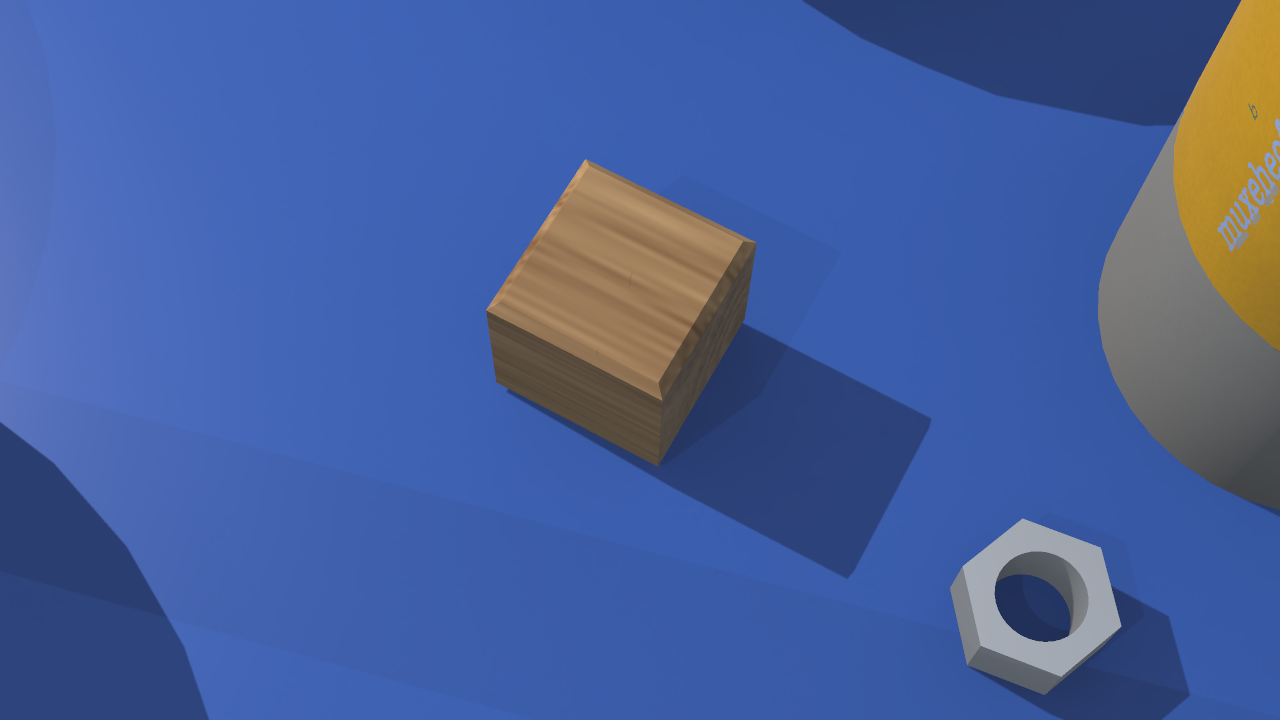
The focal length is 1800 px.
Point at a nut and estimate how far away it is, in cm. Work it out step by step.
Position in the image: (1059, 569)
Endpoints: (966, 661), (1100, 549)
Size in the image = √((1100 - 966)² + (661 - 549)²) = 175 px
Real size ≈ 2.4 cm
Distance from the camera = focal length · real size / size in the image = 1800 · 2.4 / 175 = 24.7 cm
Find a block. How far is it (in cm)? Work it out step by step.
Position in the image: (620, 310)
Endpoints: (562, 416), (674, 202)
Size in the image = √((674 - 562)² + (416 - 202)²) = 242 px
Real size ≈ 3.5 cm
Distance from the camera = focal length · real size / size in the image = 1800 · 3.5 / 242 = 26.0 cm
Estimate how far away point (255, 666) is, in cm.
24.6
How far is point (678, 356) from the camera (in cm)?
23.7
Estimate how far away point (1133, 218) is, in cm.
25.5
